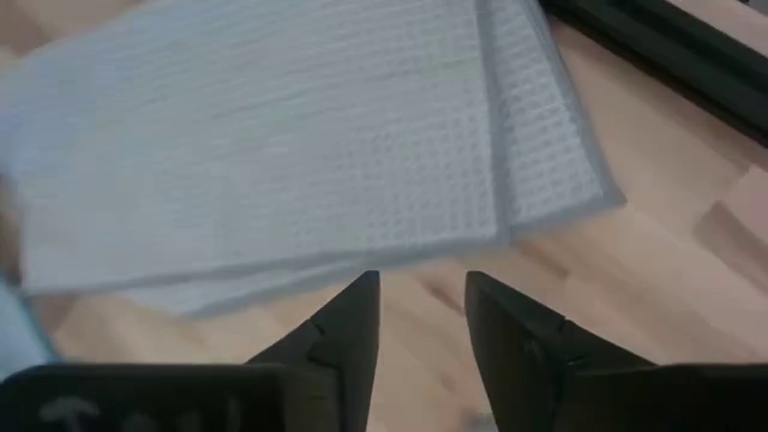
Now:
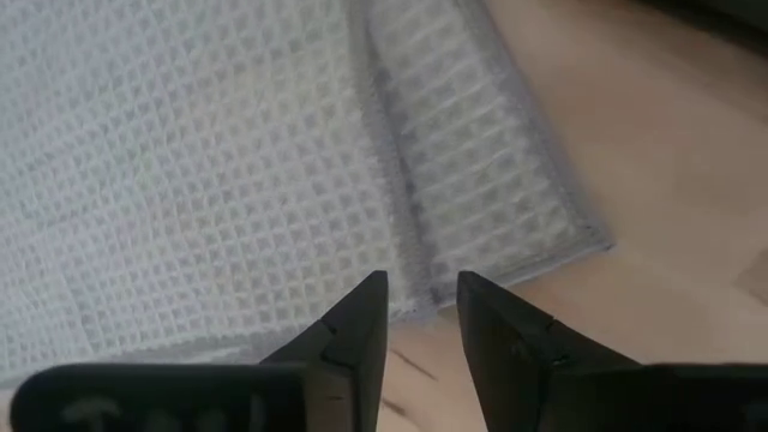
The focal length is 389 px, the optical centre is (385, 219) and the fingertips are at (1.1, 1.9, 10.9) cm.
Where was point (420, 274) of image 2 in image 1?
[502, 214]
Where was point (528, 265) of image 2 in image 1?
[572, 213]
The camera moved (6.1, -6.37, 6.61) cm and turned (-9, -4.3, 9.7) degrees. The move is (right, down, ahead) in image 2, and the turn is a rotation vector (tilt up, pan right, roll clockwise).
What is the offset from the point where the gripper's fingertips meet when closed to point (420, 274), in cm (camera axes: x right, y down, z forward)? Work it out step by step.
Match in image 1: (502, 214)
Lens distortion: small
With the camera's turn undone = (502, 214) rotated by (9, 4.3, -9.7) degrees = (529, 128)
Shift in y = 128 - 274 = -146 px
Pixels from centre = 128 - 219 = -91 px
Depth = (focal length * move down - pixels from centre * move ahead) / shift = (389 * (-6.37) - (-91) * 6.61) / (-146) = (-2477.93 - (-601.51)) / (-146) = -1876.42 / (-146) = 12.9 cm
Right of the camera = (x - centre x) * depth / focal length = (420 - 385) * 12.9 / 389 = 1.2 cm
Down from the camera = (y - centre y) * depth / focal length = (274 - 219) * 12.9 / 389 = 1.8 cm
From the fingertips = (right, down, depth) - fingertips = (1.2, 1.8, 12.9) - (1.1, 1.9, 10.9) = (0.1, -0.1, 2.0) cm
Would closing now pinch that exact spot? no
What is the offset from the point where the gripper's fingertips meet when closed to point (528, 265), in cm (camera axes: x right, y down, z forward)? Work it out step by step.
Match in image 1: (572, 213)
Lens distortion: small
With the camera's turn undone = (572, 213) rotated by (9, 4.3, -9.7) degrees = (605, 114)
Shift in y = 114 - 265 = -151 px
Pixels from centre = 114 - 219 = -105 px
Depth = (focal length * move down - pixels from centre * move ahead) / shift = (389 * (-6.37) - (-105) * 6.61) / (-151) = (-2477.93 - (-694.05)) / (-151) = -1783.88 / (-151) = 11.8 cm
Right of the camera = (x - centre x) * depth / focal length = (528 - 385) * 11.8 / 389 = 4.3 cm
Down from the camera = (y - centre y) * depth / focal length = (265 - 219) * 11.8 / 389 = 1.4 cm
From the fingertips = (right, down, depth) - fingertips = (4.3, 1.4, 11.8) - (1.1, 1.9, 10.9) = (3.2, -0.5, 0.9) cm
Would closing now pinch that exact spot? maybe
